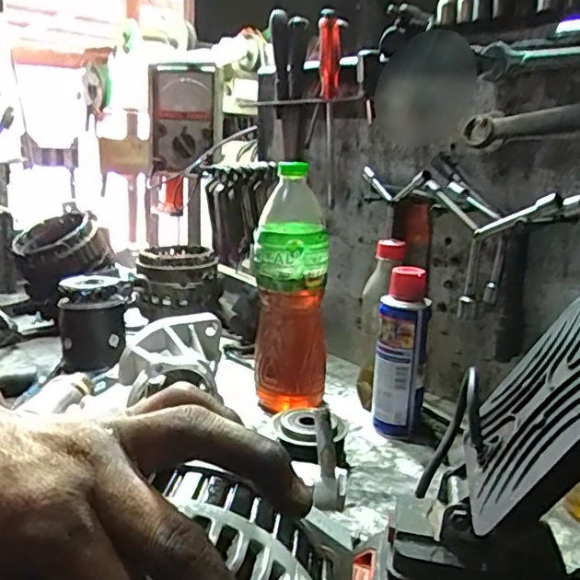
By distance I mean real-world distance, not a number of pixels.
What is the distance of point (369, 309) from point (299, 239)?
116 mm

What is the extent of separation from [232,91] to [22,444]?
4.912ft

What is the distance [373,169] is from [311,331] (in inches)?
8.94

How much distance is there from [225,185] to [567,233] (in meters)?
0.43

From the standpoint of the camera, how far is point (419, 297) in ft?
1.91

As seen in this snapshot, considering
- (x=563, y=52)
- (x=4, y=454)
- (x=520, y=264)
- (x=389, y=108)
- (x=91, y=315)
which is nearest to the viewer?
(x=4, y=454)

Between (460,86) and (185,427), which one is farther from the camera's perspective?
(460,86)

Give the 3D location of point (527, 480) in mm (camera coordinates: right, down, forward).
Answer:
(100, 80, 245)

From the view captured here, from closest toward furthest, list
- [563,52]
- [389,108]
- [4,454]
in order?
[4,454]
[563,52]
[389,108]

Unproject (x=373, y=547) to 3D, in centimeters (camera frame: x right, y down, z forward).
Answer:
(4.9, 15.0, 33.9)

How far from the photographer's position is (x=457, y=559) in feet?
0.94

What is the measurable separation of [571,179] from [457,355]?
232 millimetres

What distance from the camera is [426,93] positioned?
62.0cm

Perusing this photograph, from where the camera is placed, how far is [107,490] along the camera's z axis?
7.83 inches

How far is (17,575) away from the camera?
19.1 cm

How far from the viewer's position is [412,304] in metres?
0.57

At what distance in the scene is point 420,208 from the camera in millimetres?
676

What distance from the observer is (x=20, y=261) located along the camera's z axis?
87.9 centimetres

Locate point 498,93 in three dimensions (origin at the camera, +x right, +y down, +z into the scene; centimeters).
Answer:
(20.7, -19.5, 57.7)

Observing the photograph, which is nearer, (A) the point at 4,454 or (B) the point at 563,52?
(A) the point at 4,454

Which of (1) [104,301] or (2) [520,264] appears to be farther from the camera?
(1) [104,301]

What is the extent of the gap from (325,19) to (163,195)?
3.777 feet

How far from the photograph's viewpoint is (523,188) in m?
0.59
